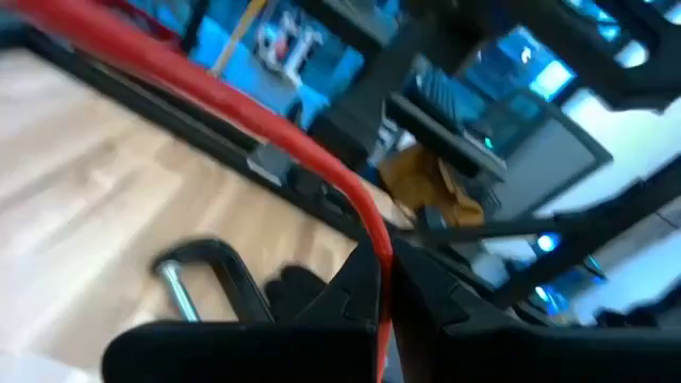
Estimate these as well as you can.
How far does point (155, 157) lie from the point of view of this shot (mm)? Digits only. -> 395
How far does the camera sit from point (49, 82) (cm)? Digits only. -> 38
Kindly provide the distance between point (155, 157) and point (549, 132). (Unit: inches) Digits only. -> 49
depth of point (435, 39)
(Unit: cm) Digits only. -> 18
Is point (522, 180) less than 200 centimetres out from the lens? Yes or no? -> Yes.
